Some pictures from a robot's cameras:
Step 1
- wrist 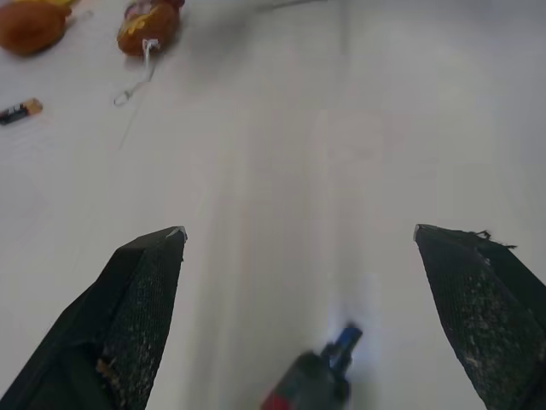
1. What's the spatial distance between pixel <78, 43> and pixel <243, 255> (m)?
0.386 m
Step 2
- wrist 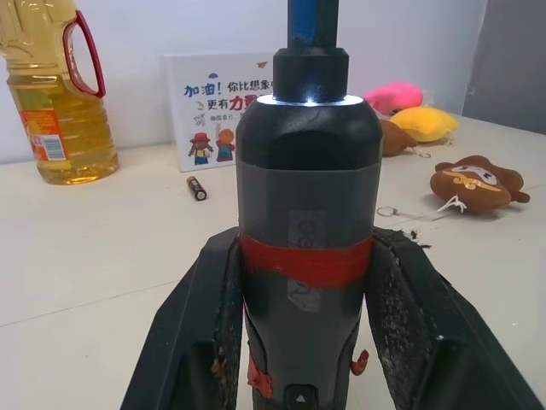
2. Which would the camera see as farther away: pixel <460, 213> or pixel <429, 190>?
Pixel <429, 190>
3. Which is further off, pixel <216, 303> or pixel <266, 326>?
Pixel <266, 326>
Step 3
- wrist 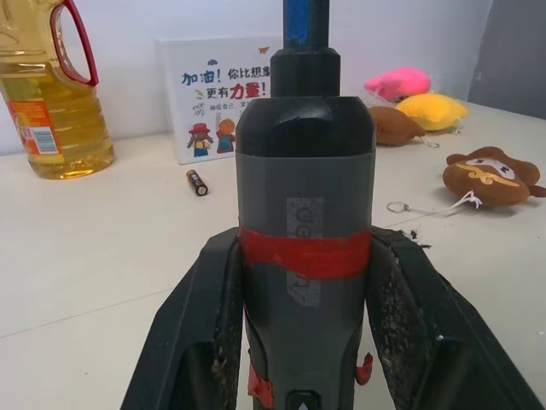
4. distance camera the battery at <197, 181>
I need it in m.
0.370 m
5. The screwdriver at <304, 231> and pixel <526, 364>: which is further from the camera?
Pixel <526, 364>
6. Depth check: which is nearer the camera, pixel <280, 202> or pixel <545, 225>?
Pixel <280, 202>
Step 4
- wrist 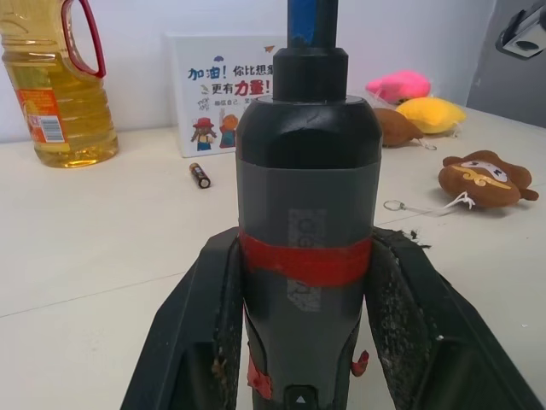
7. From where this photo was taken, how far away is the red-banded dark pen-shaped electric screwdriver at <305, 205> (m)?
0.070 m
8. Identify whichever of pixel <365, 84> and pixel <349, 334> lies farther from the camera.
Pixel <365, 84>
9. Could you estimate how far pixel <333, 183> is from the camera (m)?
0.070 m
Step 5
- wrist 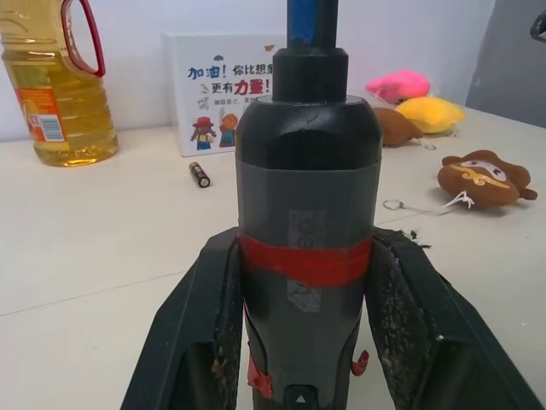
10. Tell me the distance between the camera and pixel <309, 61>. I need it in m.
0.070 m
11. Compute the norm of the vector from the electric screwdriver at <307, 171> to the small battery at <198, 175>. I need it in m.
0.321 m
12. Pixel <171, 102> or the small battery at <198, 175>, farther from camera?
Pixel <171, 102>
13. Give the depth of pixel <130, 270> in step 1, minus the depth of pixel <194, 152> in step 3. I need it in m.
-0.372 m
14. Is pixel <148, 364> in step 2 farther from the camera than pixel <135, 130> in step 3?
No
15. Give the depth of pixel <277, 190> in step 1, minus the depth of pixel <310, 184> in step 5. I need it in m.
0.186 m
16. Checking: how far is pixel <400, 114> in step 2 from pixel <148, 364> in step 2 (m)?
0.596 m
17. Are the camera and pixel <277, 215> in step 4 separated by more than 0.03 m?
Yes
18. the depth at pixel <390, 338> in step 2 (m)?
0.073 m
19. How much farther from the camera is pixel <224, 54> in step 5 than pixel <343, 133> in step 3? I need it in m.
0.340 m
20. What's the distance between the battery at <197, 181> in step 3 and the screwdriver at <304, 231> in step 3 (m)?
0.311 m
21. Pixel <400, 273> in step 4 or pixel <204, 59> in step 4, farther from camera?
Pixel <204, 59> in step 4
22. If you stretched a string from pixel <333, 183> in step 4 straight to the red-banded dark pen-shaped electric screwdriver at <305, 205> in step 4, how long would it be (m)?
0.007 m
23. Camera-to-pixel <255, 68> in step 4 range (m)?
0.431 m
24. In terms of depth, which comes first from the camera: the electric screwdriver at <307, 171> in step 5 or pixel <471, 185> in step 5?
The electric screwdriver at <307, 171> in step 5
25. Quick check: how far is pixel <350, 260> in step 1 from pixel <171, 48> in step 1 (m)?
0.315 m
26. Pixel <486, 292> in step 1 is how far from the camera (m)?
0.069 m
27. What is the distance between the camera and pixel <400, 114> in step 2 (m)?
0.571 m
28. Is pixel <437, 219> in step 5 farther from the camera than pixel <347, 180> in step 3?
Yes
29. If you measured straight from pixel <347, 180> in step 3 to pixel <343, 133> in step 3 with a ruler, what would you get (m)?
0.010 m
